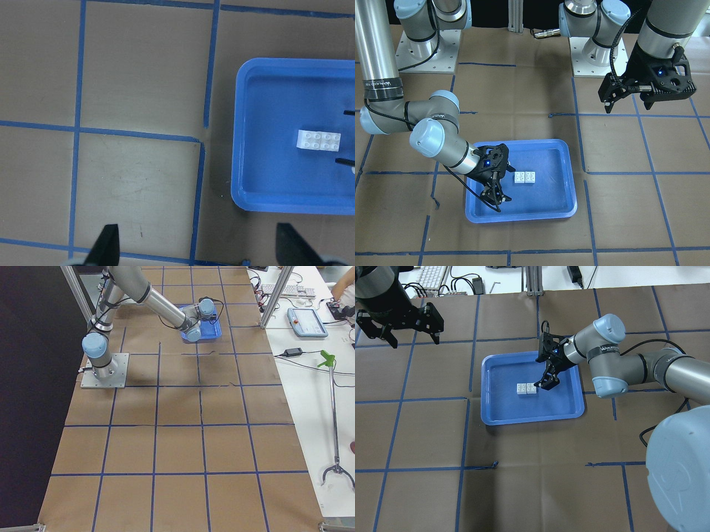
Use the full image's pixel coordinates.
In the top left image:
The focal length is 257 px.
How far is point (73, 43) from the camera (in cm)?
47.4
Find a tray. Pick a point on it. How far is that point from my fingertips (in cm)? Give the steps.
Where the fingertips would meet: at (198, 226), depth ~ 16.0 cm
Tray: at (246, 196), depth ~ 46.9 cm
Ahead = object depth - fingertip depth = 46.9 - 16.0 = 30.9 cm
Right of the fingertips ~ 11.1 cm
Down from the fingertips ~ 5.7 cm
Distance = sqrt(ahead**2 + right**2 + down**2) = sqrt(30.9**2 + 11.1**2 + 5.7**2) = 33.3 cm
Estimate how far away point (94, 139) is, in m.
0.49
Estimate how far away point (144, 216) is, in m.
0.50
